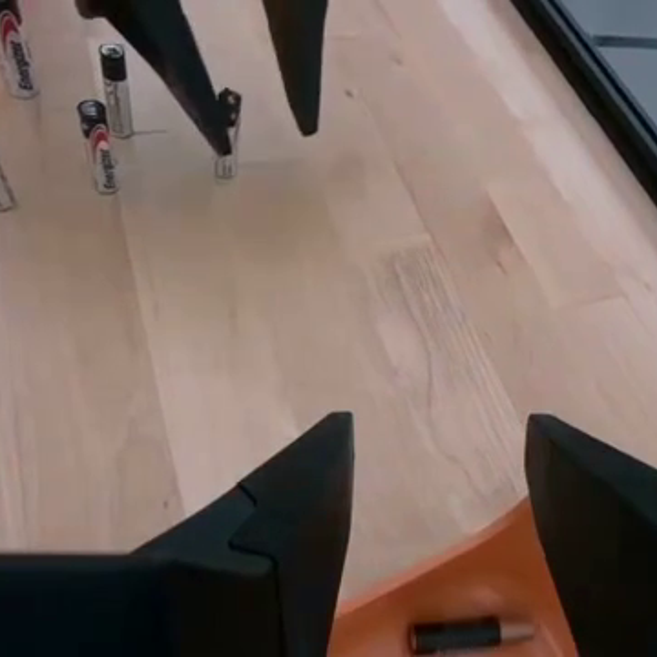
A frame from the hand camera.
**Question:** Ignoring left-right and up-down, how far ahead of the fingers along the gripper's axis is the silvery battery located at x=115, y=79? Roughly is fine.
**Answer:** 17cm.

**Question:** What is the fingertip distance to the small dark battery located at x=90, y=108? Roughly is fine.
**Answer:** 19cm.

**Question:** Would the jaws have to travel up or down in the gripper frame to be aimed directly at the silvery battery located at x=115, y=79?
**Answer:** Up.

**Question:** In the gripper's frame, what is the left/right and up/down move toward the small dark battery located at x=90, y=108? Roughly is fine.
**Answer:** Left: 12cm; up: 6cm.

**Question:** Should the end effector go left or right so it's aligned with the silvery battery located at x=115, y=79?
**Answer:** Left.

